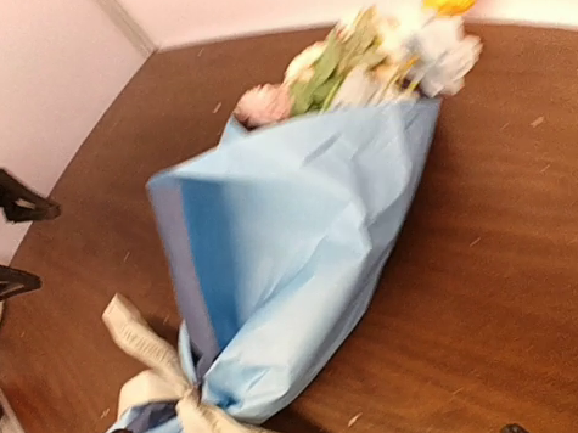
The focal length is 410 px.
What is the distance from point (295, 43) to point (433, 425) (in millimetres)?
522

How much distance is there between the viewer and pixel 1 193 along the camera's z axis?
343 mm

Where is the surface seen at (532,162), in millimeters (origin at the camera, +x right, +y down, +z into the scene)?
(204, -48, 305)

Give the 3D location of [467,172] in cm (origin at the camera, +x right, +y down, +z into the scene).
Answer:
(15.3, -3.9, 33.0)

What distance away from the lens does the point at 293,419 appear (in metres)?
0.287

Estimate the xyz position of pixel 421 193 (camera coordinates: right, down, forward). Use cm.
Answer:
(11.3, -2.0, 34.1)

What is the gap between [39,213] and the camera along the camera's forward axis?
1.214 ft

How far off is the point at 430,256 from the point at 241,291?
146 mm

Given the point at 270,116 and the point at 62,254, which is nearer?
the point at 270,116

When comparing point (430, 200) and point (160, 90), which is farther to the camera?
point (160, 90)

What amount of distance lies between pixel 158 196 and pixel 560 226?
0.296 meters

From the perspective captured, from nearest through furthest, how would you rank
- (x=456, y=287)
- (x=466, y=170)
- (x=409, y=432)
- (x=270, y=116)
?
(x=409, y=432) < (x=456, y=287) < (x=466, y=170) < (x=270, y=116)

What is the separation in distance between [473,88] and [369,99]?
0.390ft

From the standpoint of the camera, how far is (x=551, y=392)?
21.3 centimetres

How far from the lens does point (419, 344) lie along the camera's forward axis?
27.5cm

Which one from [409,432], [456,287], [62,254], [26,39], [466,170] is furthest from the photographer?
[26,39]

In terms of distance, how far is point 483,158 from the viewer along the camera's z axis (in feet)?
1.080

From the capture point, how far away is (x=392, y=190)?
0.264 metres

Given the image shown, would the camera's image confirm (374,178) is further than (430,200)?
No

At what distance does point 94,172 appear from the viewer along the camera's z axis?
2.146ft

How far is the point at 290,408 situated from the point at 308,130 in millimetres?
204

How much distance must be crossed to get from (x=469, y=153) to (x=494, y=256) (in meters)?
0.103

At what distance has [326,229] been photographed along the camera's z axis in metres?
0.266
